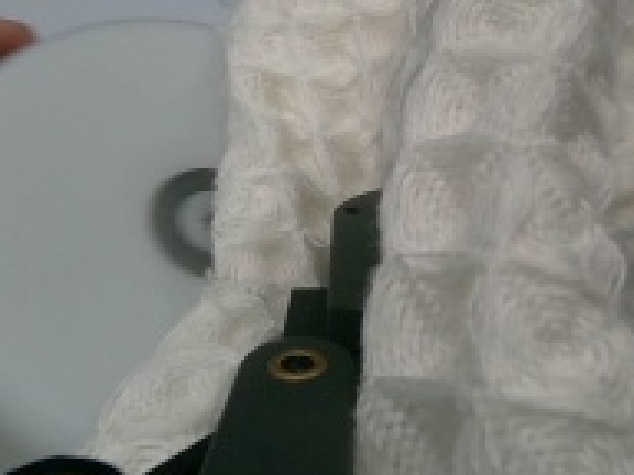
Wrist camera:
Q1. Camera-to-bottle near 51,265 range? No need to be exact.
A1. About 13 centimetres.

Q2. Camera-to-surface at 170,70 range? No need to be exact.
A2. About 17 centimetres.

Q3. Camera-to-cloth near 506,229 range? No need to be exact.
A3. About 7 centimetres.

